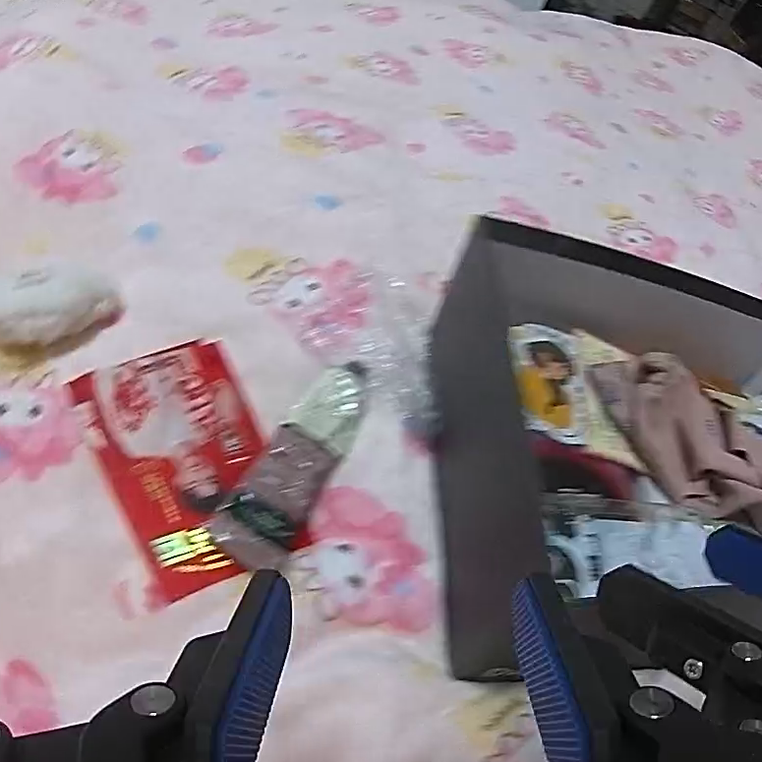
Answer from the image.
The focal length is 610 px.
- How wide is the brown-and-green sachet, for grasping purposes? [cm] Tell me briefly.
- Width-wise, the brown-and-green sachet comes in at 3.6 cm.
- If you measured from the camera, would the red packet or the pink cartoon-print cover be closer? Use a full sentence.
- Between the red packet and the pink cartoon-print cover, the one closer to the camera is the red packet.
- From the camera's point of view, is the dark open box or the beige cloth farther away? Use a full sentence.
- Of the beige cloth and the dark open box, the more distant from the viewpoint is the beige cloth.
